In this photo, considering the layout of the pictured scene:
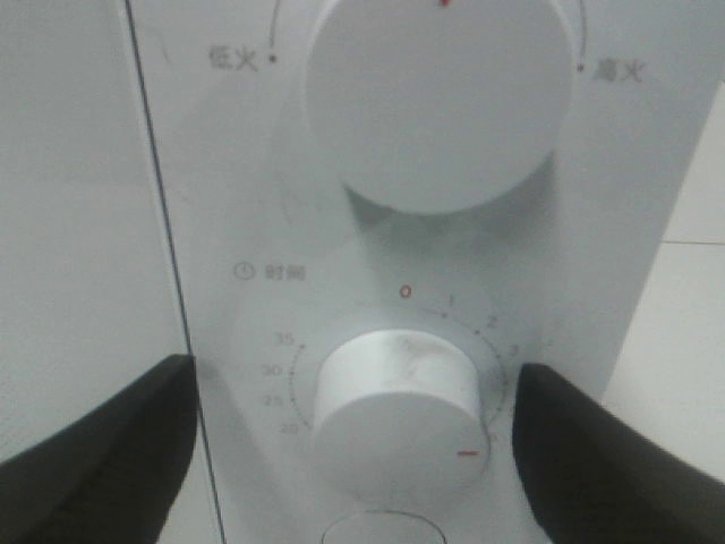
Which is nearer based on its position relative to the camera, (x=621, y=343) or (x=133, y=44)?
(x=133, y=44)

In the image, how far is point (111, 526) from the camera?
7.8 centimetres

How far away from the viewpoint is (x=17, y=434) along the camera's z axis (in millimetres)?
138

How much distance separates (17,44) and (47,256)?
41 millimetres

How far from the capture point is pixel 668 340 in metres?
0.301

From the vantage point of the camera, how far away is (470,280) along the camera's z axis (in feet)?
0.359

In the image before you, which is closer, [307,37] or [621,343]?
[307,37]

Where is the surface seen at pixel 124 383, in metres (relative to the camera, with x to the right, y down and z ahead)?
(-0.053, 0.030, 0.128)

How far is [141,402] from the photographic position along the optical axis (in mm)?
91

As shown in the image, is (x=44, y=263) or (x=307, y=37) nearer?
(x=307, y=37)

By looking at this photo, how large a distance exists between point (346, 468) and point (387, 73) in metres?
0.081

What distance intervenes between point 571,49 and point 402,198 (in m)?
0.030

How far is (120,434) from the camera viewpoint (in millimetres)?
82

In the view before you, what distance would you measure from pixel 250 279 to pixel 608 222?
6.8 cm

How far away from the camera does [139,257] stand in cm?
11.1

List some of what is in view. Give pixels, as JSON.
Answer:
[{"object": "door-release button", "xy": [380, 530]}]

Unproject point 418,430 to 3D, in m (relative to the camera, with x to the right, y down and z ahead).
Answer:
(0.011, 0.035, 0.111)

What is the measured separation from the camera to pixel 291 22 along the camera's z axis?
87mm
